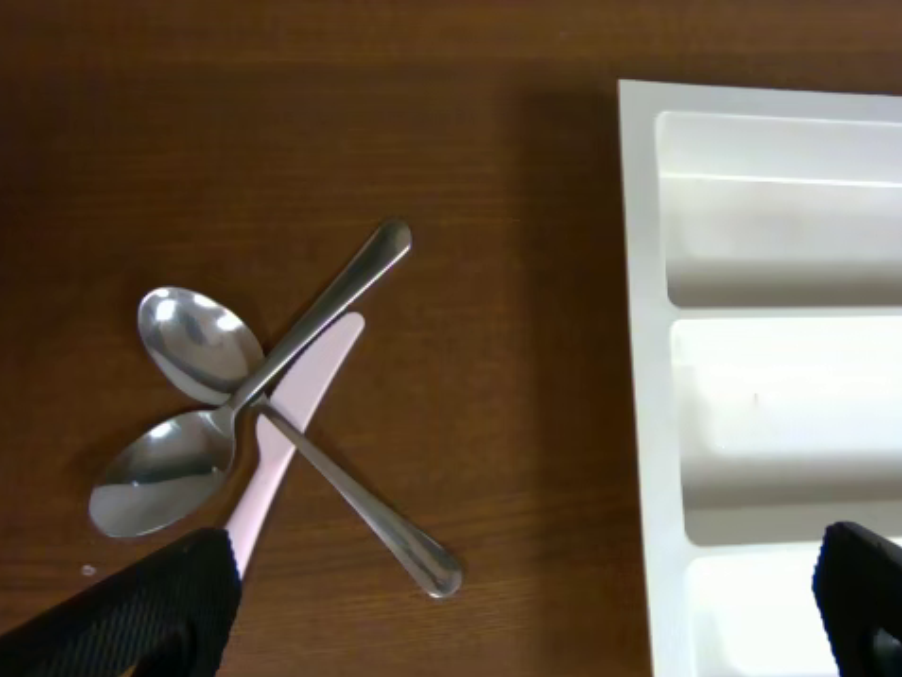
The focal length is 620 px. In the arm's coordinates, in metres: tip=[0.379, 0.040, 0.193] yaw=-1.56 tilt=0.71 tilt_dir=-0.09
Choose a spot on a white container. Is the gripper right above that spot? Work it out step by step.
White container: at (880, 239)
Going straight down, the gripper lands at: (489, 518)
Gap right in the image ≈ 0.218 m
Gap up in the image ≈ 0.154 m
Image right, in the arm's axes = (cos(yaw), sin(yaw)) = (cos(-1.56), sin(-1.56)) = (0.011, -1.000)
Image up, in the arm's axes = (-sin(yaw), cos(yaw)) = (1.000, 0.011)
Move = gap right × image right + gap up × image up = 0.218 × (0.011, -1.000) + 0.154 × (1.000, 0.011) = (0.156, -0.216) m
Target = tip + move = (0.379, 0.040) + (0.156, -0.216) = (0.535, -0.176) m
Length of the move = √(0.156² + (-0.216)²) = 0.266 m
Lined up (within 0.02 m)? 0.266 ≥ 0.02, so no
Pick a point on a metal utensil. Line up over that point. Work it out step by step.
Metal utensil: at (165, 473)
Going straight down, the gripper lands at: (489, 518)
Gap right in the image ≈ -0.142 m
Gap up in the image ≈ 0.018 m
Image right, in the arm's axes = (cos(yaw), sin(yaw)) = (cos(-1.56), sin(-1.56)) = (0.011, -1.000)
Image up, in the arm's axes = (-sin(yaw), cos(yaw)) = (1.000, 0.011)
Move = gap right × image right + gap up × image up = -0.142 × (0.011, -1.000) + 0.018 × (1.000, 0.011) = (0.016, 0.142) m
Target = tip + move = (0.379, 0.040) + (0.016, 0.142) = (0.395, 0.182) m
Length of the move = √(0.016² + 0.142²) = 0.143 m
Lined up before moving (within 0.02 m)? 0.143 ≥ 0.02, so no
